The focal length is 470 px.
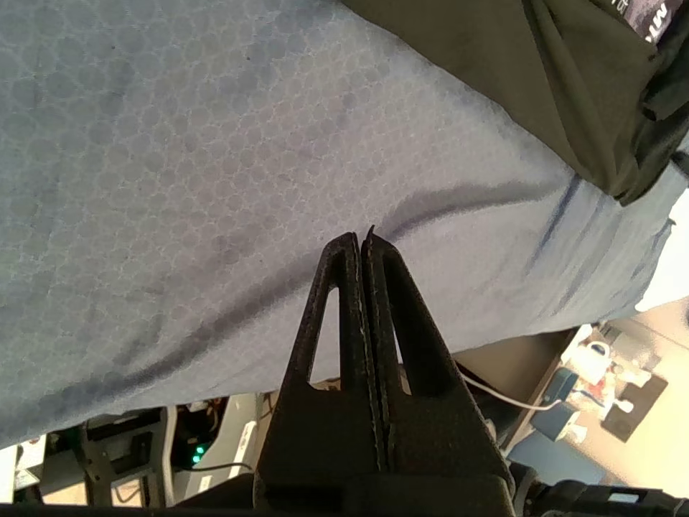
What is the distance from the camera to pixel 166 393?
232 millimetres

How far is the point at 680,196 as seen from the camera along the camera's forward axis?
3.233 ft

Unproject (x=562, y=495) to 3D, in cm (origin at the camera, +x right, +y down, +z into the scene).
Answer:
(26.4, 28.8, 58.1)

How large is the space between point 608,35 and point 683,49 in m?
0.181

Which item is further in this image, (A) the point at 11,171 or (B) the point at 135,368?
(B) the point at 135,368

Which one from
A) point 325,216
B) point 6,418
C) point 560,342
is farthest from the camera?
point 560,342

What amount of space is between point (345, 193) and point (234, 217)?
0.064 m

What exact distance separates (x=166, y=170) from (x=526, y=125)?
0.235m

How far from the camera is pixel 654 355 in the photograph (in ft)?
4.832

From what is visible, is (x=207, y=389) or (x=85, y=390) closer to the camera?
(x=85, y=390)

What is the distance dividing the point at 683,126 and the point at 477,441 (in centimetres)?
56.6

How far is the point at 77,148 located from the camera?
13.3 cm

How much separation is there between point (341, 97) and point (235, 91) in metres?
0.053

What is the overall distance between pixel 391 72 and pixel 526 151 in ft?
0.569

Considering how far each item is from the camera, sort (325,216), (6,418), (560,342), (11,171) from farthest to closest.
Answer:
(560,342) → (325,216) → (6,418) → (11,171)

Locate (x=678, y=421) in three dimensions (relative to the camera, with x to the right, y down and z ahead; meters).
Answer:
(1.004, 0.491, 1.461)

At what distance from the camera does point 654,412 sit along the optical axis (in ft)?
4.879

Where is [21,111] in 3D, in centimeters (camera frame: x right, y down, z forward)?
(-8.5, -3.9, 11.9)

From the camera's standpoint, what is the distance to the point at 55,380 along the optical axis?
0.574 feet

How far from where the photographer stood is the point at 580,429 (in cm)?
144.8

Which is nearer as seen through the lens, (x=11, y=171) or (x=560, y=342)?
(x=11, y=171)

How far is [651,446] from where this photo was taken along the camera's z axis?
1488 mm

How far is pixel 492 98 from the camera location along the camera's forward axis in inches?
10.34
